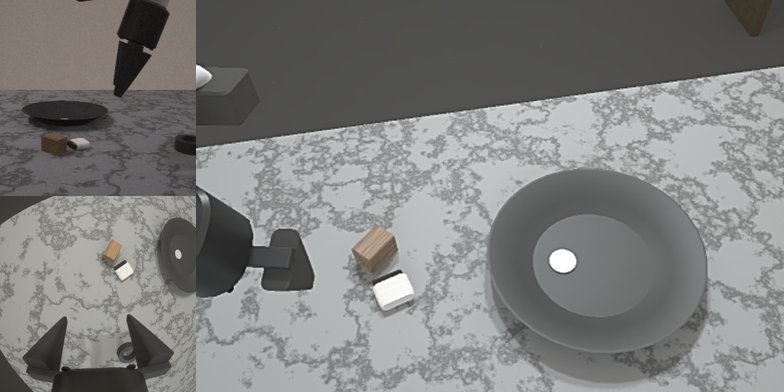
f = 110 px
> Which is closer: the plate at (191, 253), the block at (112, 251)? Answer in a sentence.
The block sits closer.
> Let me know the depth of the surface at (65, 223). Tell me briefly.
Around 19.8 centimetres.
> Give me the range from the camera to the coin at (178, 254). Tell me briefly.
Maybe 22.2 centimetres.
